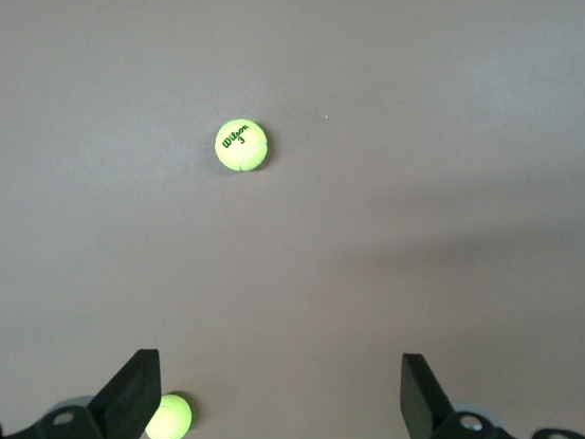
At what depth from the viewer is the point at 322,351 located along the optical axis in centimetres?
62.4

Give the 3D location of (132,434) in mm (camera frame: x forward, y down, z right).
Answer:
(131, 68, -51)

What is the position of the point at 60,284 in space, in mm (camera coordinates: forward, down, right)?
(627, 97, -349)

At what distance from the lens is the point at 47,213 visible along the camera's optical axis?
2.009 ft

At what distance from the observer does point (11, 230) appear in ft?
2.029

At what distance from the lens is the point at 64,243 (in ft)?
2.027

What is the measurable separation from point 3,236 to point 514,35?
78.9cm

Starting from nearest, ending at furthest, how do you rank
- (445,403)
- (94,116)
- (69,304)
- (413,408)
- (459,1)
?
(445,403)
(413,408)
(459,1)
(94,116)
(69,304)

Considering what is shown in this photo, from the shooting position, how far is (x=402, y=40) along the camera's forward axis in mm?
557

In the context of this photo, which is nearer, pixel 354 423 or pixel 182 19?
pixel 182 19

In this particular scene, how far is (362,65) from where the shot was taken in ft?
1.848

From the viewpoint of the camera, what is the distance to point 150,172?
0.597m

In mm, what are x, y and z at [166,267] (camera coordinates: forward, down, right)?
(616, 71, -187)

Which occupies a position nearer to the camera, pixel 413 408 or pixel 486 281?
pixel 413 408

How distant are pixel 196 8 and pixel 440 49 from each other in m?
0.340

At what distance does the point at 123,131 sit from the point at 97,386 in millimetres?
397

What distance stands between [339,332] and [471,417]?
522 mm

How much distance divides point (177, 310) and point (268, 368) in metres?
0.165

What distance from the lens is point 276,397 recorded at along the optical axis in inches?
25.11

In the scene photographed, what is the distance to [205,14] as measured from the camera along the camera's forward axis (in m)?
0.564

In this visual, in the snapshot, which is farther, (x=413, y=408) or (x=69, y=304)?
(x=69, y=304)

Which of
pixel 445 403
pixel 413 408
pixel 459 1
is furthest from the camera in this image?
pixel 459 1

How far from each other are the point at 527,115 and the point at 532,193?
11.0 cm
